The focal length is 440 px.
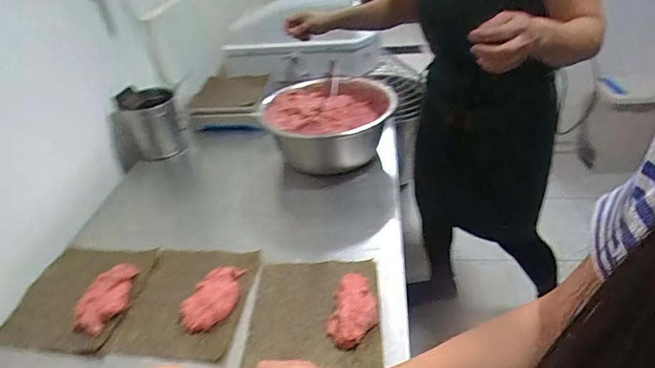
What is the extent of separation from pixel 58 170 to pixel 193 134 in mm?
518

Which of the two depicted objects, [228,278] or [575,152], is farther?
[575,152]

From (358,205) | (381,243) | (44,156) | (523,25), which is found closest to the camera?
(523,25)

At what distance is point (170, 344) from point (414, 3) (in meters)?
0.99

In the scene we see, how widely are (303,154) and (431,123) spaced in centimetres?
40.1

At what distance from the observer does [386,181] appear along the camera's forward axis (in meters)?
0.89

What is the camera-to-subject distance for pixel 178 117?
1079 mm

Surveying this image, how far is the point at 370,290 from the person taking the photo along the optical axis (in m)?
0.62

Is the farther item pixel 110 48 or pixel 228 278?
pixel 110 48

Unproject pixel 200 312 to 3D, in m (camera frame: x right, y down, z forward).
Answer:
(-0.182, 0.185, 0.626)

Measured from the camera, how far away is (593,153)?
215.4cm

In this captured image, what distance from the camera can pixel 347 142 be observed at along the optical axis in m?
0.86

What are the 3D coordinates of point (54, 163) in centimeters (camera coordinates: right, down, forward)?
(-81.0, -6.1, 129.2)

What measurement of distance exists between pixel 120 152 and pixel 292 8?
763mm

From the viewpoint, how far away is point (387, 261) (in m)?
0.71

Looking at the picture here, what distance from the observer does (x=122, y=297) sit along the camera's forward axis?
0.66 m

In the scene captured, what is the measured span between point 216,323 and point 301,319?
0.402 feet

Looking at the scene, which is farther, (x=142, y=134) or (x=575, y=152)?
(x=575, y=152)

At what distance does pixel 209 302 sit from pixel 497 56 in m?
0.54

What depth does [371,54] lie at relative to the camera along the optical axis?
57.88 inches

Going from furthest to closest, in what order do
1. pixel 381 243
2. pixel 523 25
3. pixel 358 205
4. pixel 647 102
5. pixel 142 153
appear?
pixel 647 102 → pixel 142 153 → pixel 358 205 → pixel 381 243 → pixel 523 25

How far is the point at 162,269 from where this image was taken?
0.72 meters

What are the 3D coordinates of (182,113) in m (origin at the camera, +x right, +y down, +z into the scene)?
(-0.364, -0.178, 1.093)
